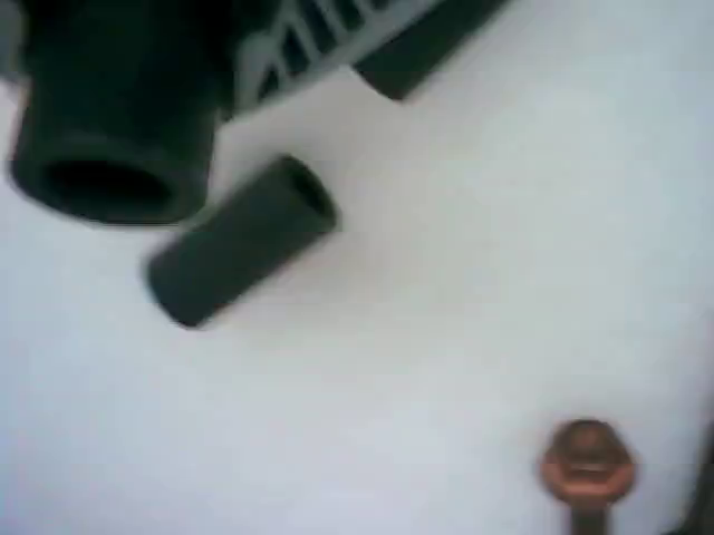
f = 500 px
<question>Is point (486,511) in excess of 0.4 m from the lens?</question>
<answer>no</answer>
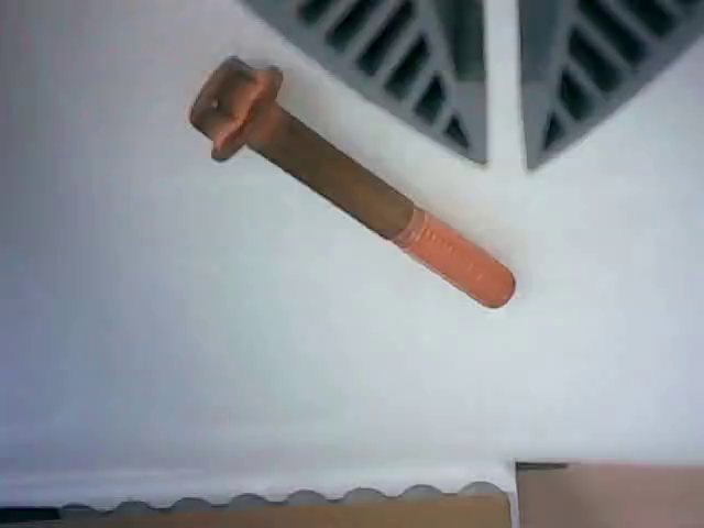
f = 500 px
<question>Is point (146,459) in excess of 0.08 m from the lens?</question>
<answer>yes</answer>
